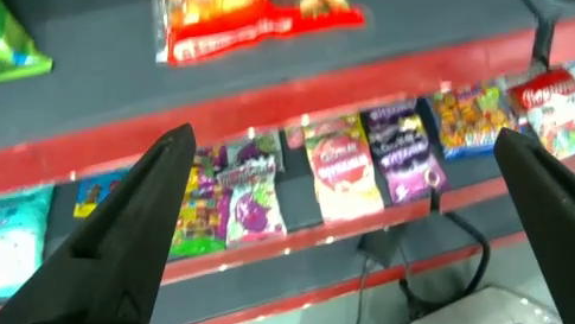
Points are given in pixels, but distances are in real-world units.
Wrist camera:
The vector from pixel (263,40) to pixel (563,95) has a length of sixty-seven centimetres.
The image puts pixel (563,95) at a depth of seventy-two centimetres.
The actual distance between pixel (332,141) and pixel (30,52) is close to forty-eight centimetres.
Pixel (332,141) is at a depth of seventy-two centimetres.
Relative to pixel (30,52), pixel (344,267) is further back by sixty-seven centimetres.
